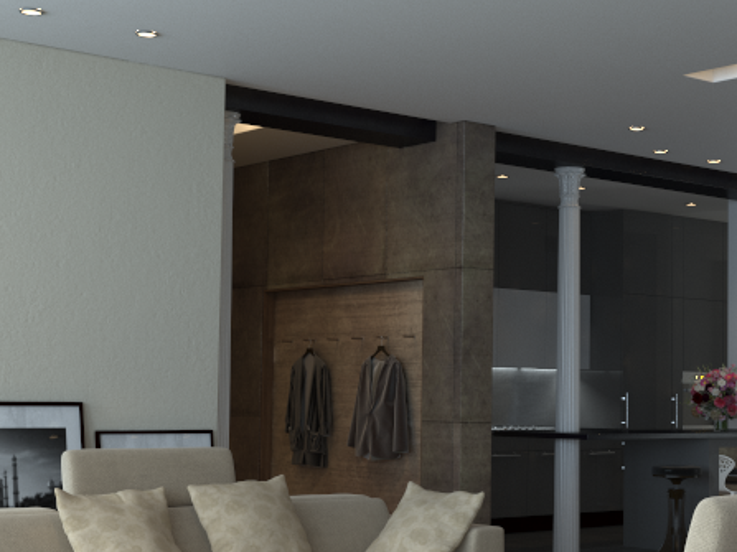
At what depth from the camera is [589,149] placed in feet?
35.0

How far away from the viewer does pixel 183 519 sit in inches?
254

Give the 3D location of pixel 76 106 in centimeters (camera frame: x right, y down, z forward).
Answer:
(-153, -90, 800)

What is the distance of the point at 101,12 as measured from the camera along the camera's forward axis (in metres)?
7.19

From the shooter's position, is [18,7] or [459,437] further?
[459,437]

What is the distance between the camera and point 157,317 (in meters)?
8.21

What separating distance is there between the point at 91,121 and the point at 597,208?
6790 mm

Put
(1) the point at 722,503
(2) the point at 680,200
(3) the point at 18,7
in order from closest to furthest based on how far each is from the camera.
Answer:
1. (1) the point at 722,503
2. (3) the point at 18,7
3. (2) the point at 680,200

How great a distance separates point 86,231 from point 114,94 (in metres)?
0.77

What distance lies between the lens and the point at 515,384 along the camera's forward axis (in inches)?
544

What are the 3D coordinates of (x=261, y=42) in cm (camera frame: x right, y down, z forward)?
(-54, -120, 766)

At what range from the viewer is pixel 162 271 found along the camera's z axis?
8.24 meters

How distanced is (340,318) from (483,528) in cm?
426

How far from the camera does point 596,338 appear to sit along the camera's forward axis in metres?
13.9

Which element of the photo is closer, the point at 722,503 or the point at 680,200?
the point at 722,503

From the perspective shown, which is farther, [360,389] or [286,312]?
[286,312]

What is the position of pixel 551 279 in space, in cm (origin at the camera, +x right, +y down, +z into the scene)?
(172, 3, 1365)

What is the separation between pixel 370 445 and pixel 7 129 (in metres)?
3.55

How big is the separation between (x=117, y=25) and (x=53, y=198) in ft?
3.40

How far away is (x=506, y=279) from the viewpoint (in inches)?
525

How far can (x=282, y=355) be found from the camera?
11348 mm

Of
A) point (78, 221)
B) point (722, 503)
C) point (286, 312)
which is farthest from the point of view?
point (286, 312)

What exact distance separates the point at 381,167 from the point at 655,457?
3.27m
